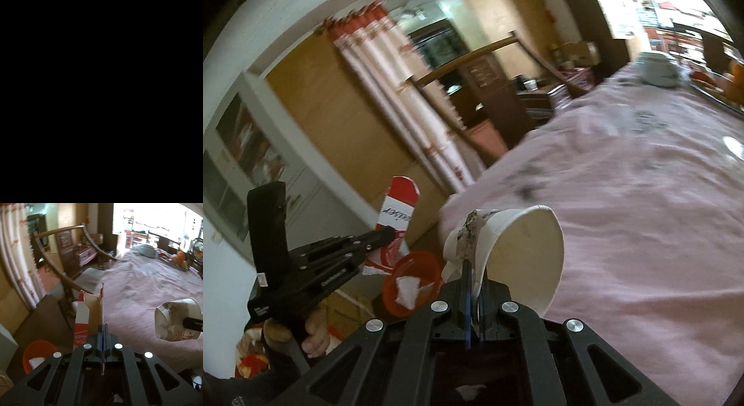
[INFO] depth difference (the round orange plastic bin seen at (38, 355) farther than the torn red-and-white cardboard carton seen at (87, 315)) (m): 0.229
[INFO] the point at (161, 328) depth (from camera) (m): 0.131
[INFO] the pink-clothed table seen at (142, 296) depth (m): 0.273
[INFO] camera-to-crushed white paper cup seen at (176, 320) distance (m): 0.120
[INFO] deeper object, the point at (33, 277) vs the point at (141, 236): point at (141, 236)
[INFO] sensor-to-point at (26, 298) distance (m): 1.133
